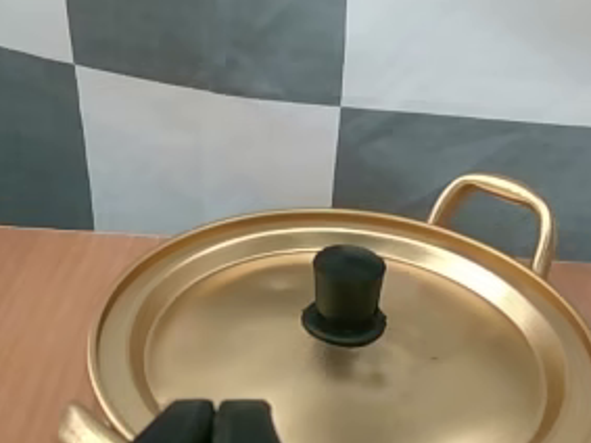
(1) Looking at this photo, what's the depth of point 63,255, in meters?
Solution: about 0.438 m
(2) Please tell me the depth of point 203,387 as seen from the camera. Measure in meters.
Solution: about 0.253 m
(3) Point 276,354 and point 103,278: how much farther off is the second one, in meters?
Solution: about 0.160 m
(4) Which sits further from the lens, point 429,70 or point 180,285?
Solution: point 429,70
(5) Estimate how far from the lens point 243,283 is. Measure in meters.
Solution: about 0.305 m
